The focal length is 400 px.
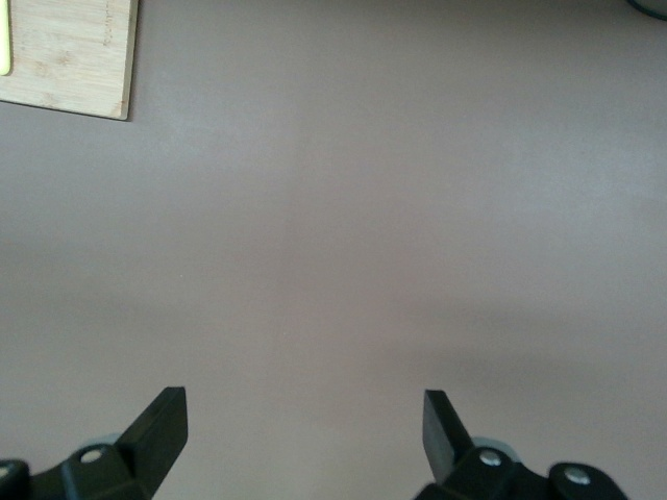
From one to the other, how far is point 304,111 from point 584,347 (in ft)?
1.692

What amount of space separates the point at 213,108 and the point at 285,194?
15.0cm

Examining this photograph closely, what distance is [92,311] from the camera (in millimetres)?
587

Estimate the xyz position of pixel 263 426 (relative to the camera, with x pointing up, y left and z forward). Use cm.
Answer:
(-26.3, 11.0, 60.4)

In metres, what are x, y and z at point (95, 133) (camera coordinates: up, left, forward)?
(0.163, 0.332, 0.551)

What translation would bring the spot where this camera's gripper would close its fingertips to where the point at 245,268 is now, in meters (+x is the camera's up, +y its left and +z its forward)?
(0.036, 0.118, 0.409)

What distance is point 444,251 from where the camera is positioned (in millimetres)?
562

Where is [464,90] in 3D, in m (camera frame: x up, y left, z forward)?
(0.214, -0.170, 0.532)

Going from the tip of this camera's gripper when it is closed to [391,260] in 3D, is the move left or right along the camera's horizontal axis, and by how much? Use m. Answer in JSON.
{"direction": "right", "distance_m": 0.088}

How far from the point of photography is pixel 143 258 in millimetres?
574

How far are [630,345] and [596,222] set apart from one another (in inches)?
7.36

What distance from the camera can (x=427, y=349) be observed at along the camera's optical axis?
582mm

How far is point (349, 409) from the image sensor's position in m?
0.597

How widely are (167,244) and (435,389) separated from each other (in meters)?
0.439

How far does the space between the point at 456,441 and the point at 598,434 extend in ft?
2.078

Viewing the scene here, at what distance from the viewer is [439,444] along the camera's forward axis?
126mm

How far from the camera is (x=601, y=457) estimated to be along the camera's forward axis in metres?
0.596

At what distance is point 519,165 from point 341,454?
492mm

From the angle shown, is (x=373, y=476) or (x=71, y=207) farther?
(x=373, y=476)

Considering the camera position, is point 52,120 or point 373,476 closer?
point 52,120

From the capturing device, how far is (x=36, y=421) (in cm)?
61.1

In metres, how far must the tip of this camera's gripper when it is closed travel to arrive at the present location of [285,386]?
0.458

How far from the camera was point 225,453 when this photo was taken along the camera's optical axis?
0.612 metres

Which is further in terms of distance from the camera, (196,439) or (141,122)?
(196,439)

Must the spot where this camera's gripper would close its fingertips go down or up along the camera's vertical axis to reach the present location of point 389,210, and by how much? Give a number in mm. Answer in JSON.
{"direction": "up", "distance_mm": 116}
